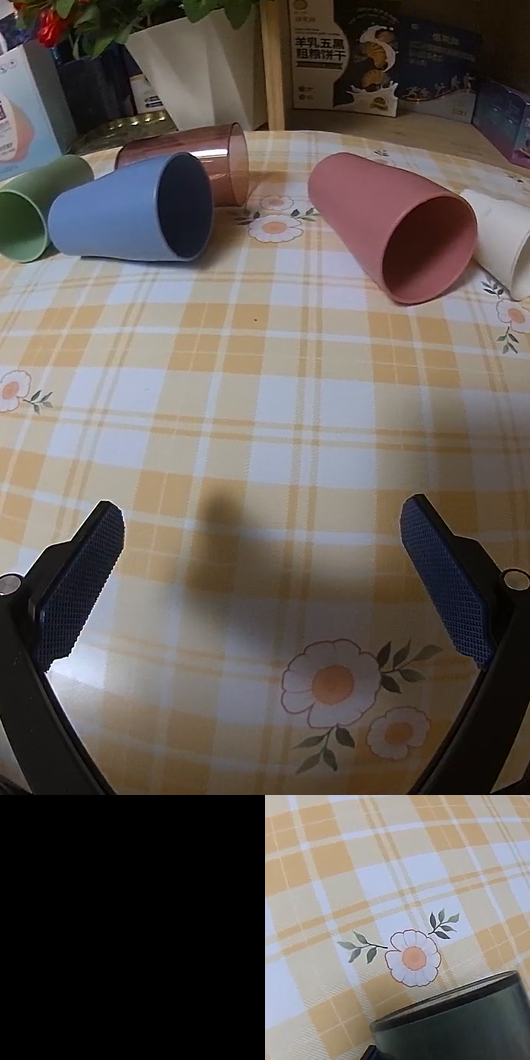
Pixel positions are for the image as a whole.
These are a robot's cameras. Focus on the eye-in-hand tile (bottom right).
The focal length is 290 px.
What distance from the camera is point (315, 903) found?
0.14 m

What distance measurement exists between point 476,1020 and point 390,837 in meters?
0.12

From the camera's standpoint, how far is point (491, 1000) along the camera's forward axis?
0.08 m

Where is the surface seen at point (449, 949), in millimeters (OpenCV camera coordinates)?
(29, 13, 159)

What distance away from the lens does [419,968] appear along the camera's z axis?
0.15 meters

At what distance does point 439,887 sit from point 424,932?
31 millimetres

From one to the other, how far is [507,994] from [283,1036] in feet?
0.32

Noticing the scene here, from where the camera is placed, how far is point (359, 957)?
0.458 feet

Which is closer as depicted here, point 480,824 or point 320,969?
point 320,969

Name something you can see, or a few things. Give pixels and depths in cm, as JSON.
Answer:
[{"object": "checked tablecloth", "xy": [285, 871], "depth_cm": 13.9}]

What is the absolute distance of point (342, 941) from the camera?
139 millimetres

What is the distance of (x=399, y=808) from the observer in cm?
17.7

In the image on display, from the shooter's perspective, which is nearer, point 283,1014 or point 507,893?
point 283,1014

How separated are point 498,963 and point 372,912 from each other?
3.26 inches

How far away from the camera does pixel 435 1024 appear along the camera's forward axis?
0.08 metres

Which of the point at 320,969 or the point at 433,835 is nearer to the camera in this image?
the point at 320,969

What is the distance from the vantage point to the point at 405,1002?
0.14 m

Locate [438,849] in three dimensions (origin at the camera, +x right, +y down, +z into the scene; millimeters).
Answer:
(24, -50, 178)
